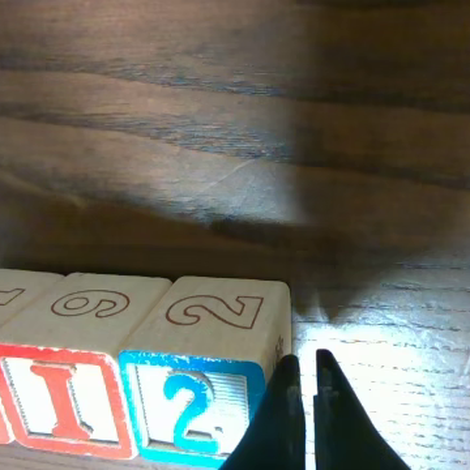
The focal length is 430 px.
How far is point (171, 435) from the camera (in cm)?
8.7
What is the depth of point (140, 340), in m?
0.09
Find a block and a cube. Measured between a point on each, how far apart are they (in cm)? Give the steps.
Block: at (208, 345), depth ≈ 8.3 cm
Cube: at (54, 350), depth ≈ 8.4 cm
Offset across the image ≈ 3.1 cm
Depth offset = 8.4 - 8.3 = 0.1 cm
Total distance = sqrt(offset across the image^2 + depth offset^2) = sqrt(3.1^2 + 0.1^2) = 3.1 cm
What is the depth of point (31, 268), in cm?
11.8
